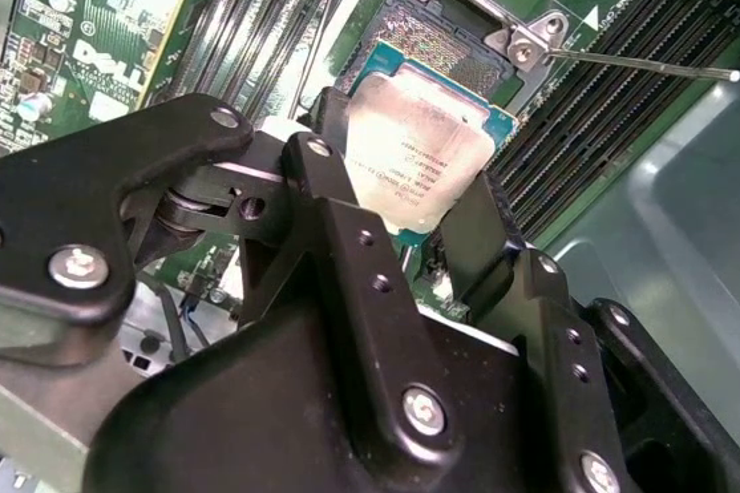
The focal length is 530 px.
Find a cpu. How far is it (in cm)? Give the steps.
Location: (417, 150)
Edge pixels: (350, 89), (468, 185)
Apparent size = √((468 − 350)² + (185 − 89)²) = 152 px
Real size ≈ 4.5 cm
Distance from the camera = focal length × real size / apparent size = 530 × 4.5 / 152 = 15.7 cm
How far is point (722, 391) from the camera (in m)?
0.14
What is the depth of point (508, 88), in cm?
19.2
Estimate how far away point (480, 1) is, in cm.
17.2
